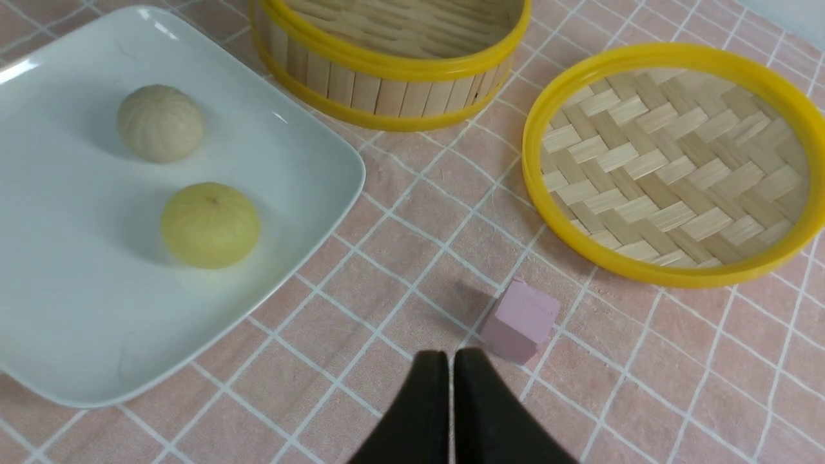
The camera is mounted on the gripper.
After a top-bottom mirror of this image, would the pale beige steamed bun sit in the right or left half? Left.
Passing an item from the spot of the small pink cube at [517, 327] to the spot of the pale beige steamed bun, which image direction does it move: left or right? Left.
